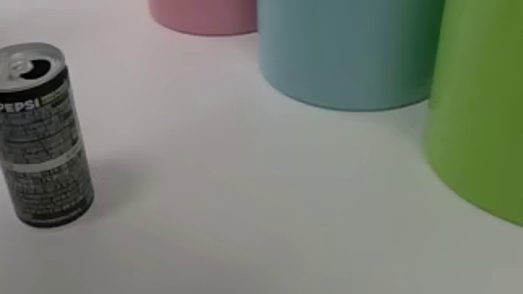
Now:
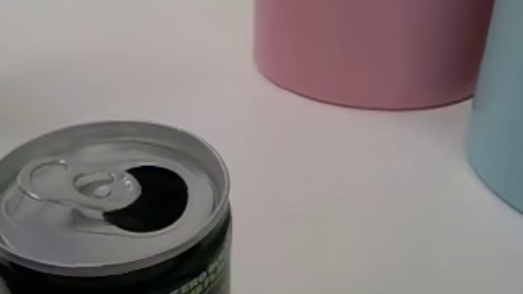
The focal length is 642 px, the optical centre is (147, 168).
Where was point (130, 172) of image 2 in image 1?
[30, 61]
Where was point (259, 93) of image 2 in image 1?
[146, 30]
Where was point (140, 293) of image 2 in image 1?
[30, 97]
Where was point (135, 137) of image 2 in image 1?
[34, 48]
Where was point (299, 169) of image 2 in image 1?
[159, 73]
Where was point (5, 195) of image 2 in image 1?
out of view
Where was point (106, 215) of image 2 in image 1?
[20, 75]
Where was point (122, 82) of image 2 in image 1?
[61, 27]
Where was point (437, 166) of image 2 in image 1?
[239, 66]
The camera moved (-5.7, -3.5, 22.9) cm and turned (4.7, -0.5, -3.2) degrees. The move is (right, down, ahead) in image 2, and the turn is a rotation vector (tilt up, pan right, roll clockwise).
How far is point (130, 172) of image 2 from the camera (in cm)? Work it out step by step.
Match in image 1: (30, 61)
Lens distortion: small
Without the rotation = (30, 61) rotated by (-4.7, 0.5, 3.2) degrees = (42, 109)
Parallax in x = 42 - 130 = -88 px
Pixels from centre = 42 - 147 = -105 px
Depth = (focal length * move right - pixels from centre * move ahead) / parallax = (642 * (-5.7) - (-105) * 22.9) / (-88) = (-3659.4 - (-2404.5)) / (-88) = -1254.9 / (-88) = 14.3 cm
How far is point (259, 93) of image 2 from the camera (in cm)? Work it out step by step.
Match in image 1: (146, 30)
Lens distortion: small
Without the rotation = (146, 30) rotated by (-4.7, 0.5, 3.2) degrees = (158, 85)
Parallax in x = 158 - 259 = -101 px
Pixels from centre = 158 - 147 = 11 px
Depth = (focal length * move right - pixels from centre * move ahead) / parallax = (642 * (-5.7) - 11 * 22.9) / (-101) = (-3659.4 - 251.9) / (-101) = -3911.3 / (-101) = 38.7 cm
